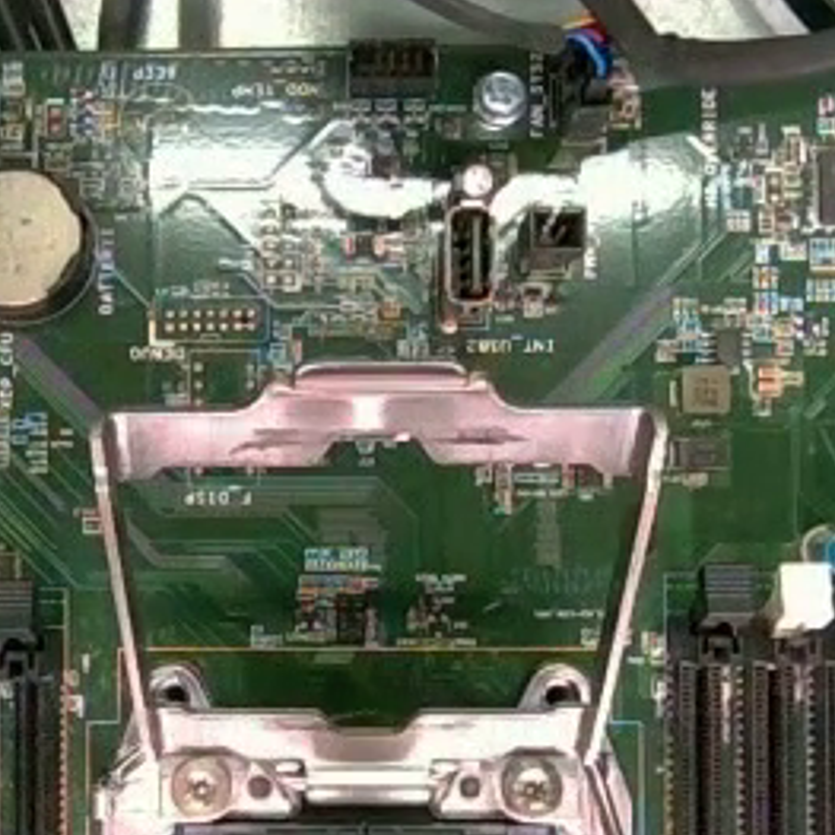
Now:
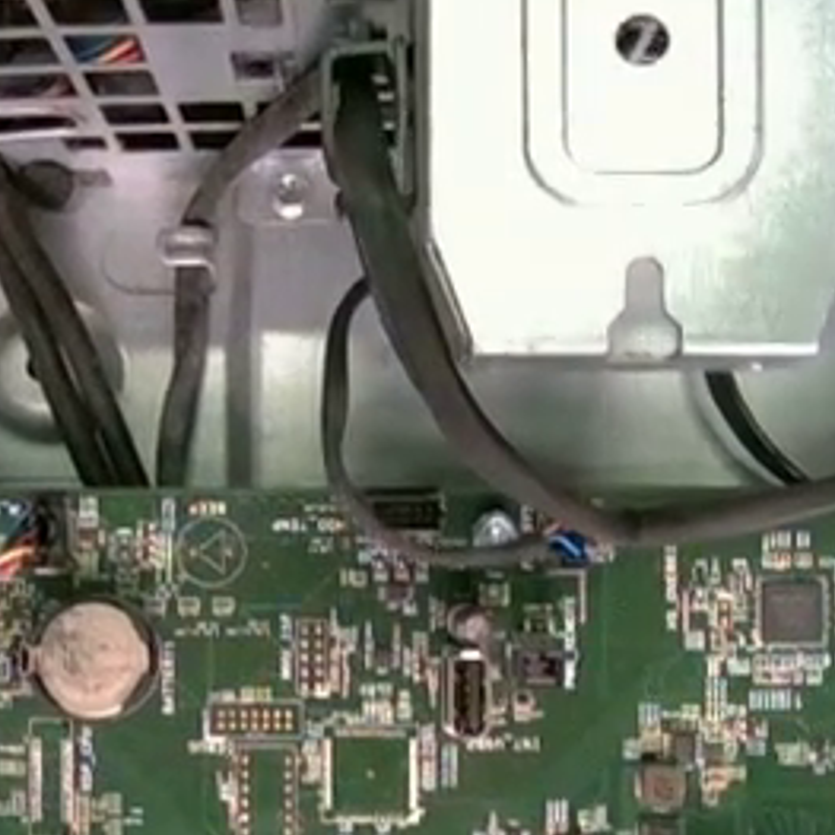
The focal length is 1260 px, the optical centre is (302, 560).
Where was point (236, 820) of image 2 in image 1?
hidden
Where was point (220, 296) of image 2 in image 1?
out of view
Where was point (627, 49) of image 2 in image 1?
out of view
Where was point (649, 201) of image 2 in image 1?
out of view
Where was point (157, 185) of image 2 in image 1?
out of view
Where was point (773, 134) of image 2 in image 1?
out of view
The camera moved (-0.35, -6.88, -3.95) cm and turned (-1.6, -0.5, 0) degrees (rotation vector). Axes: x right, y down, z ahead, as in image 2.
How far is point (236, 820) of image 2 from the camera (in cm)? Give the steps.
Same point in image 1: hidden, so can't triangulate
Estimated depth ≈ 22.3 cm
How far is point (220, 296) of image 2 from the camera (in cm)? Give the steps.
Same point in image 1: out of view, so can't triangulate
Estimated depth ≈ 23.9 cm
